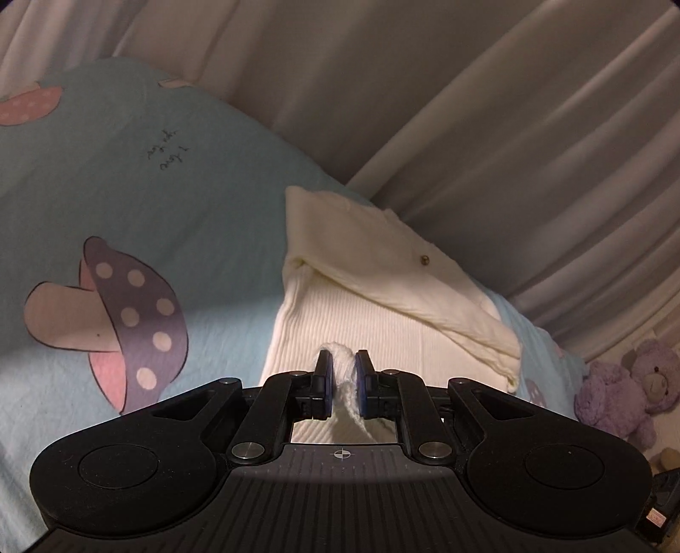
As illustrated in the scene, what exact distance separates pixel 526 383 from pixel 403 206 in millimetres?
408

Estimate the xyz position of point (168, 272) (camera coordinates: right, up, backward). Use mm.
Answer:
(-146, 7, -237)

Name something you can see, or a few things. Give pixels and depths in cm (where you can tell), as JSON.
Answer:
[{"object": "light blue mushroom-print bedsheet", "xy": [128, 191], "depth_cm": 25.1}, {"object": "purple teddy bear", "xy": [629, 383]}]

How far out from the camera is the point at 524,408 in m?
0.073

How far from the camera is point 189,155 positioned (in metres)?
0.334

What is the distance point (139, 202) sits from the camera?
254 mm

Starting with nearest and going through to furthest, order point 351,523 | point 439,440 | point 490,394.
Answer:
point 351,523, point 439,440, point 490,394

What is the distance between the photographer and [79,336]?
15.9 centimetres

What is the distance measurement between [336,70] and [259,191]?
244mm

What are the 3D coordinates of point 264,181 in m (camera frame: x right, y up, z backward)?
(-0.101, 0.129, -0.387)

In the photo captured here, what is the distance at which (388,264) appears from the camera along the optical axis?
404 mm

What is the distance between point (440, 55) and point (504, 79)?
10.7cm

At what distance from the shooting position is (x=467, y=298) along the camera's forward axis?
49.4 cm

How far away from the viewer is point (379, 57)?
39.8 centimetres

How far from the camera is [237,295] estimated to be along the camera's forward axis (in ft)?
0.875

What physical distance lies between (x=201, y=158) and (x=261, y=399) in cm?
35.2

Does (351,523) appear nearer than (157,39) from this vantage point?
Yes

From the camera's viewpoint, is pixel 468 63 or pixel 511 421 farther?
pixel 468 63
